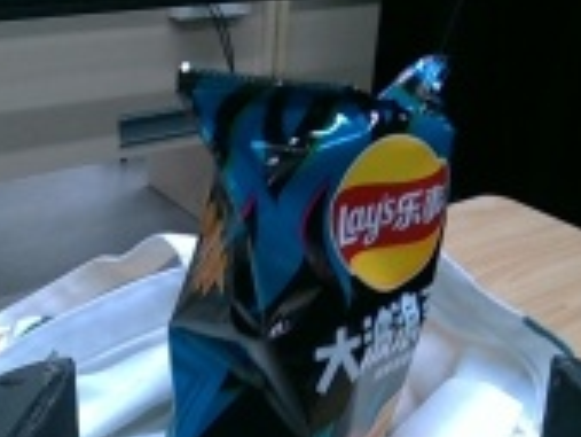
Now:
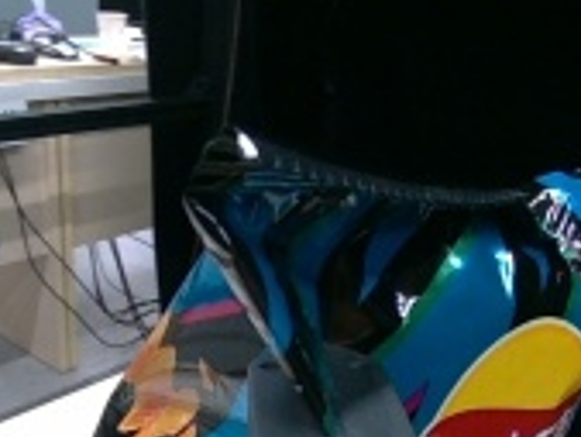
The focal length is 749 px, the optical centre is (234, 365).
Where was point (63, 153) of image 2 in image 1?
[281, 28]
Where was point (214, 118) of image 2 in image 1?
out of view
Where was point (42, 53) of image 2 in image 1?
out of view
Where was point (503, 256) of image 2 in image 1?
moved
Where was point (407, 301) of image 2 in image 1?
moved
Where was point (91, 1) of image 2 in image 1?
out of view
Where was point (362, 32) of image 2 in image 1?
out of view
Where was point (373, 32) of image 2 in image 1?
out of view
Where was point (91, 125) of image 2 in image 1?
out of view
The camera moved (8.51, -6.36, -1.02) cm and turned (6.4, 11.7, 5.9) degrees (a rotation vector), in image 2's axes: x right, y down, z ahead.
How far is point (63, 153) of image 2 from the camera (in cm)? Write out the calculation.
Match in image 1: (281, 28)
Lens distortion: small
Corrected for the turn = (281, 28) rotated by (-6.4, -11.7, -5.9) degrees = (99, 126)
Disparity in x = 99 − 63 = 36 px
Pixels from centre = 99 − 234 = -135 px
Depth = (focal length × move right − pixels from centre × move ahead) ÷ disparity = (749 × 8.51 − (-135) × (-1.02)) ÷ 36 = (6373.99 − 137.7) ÷ 36 = 6236.29 ÷ 36 = 173.2 cm
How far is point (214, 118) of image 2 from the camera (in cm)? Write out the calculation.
Match in image 1: out of view, so can't triangulate
Depth ≈ 152.7 cm
